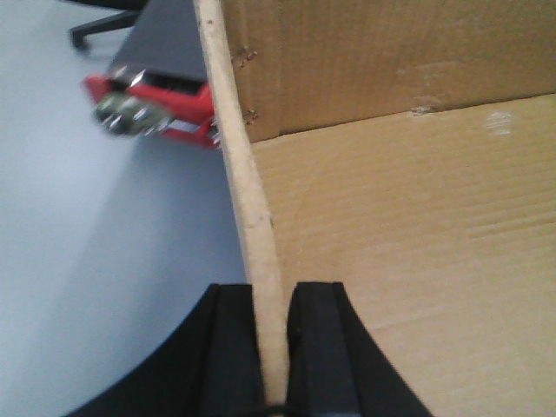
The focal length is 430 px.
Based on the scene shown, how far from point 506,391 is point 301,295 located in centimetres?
22.4

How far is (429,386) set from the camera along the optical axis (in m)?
0.252

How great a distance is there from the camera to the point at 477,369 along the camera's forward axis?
0.848ft

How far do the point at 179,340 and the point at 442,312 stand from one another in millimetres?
233

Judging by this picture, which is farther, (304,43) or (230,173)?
(304,43)

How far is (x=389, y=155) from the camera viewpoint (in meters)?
0.329

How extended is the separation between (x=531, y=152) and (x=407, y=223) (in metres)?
0.120

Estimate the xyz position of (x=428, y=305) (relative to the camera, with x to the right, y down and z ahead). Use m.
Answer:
(0.103, 0.074, 0.276)

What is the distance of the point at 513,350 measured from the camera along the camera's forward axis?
0.265 meters

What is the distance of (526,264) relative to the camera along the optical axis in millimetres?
293

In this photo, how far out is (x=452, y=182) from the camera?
1.041 feet

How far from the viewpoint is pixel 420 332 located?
0.878ft

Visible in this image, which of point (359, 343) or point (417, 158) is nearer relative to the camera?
point (359, 343)

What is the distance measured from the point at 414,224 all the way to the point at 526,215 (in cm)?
8.2

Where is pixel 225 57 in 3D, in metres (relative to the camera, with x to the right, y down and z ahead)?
(-0.015, -0.045, 0.147)

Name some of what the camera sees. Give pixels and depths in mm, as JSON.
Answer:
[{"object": "carton", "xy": [416, 243], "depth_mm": 295}]

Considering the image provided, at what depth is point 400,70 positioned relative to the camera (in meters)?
0.306

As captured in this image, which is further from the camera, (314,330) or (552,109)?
(552,109)
